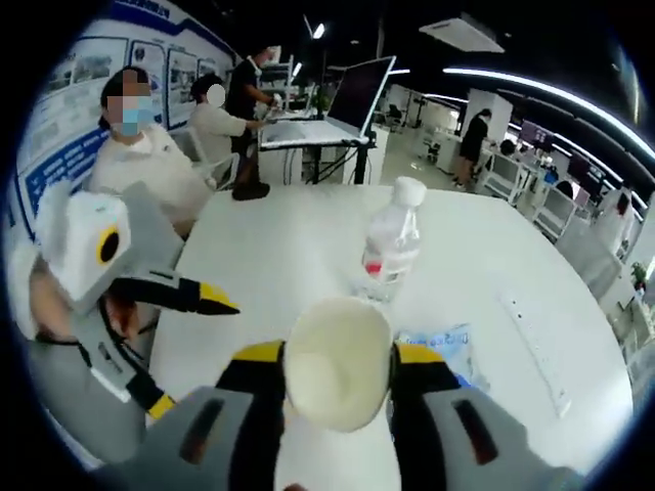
What's the depth to the spot at (195, 322)?
=> 23.1 centimeters
Tell me how far into the scene the spot at (492, 205) sits, measured from the camera.
=> 69.3 centimeters
Would the spot at (451, 228) be more than 23 centimeters from the camera in this shot?
=> Yep
Are the camera and the spot at (237, 226) separated by more than 18 centimeters?
=> Yep
What is the depth value of the spot at (487, 280)?
=> 35.1 centimeters
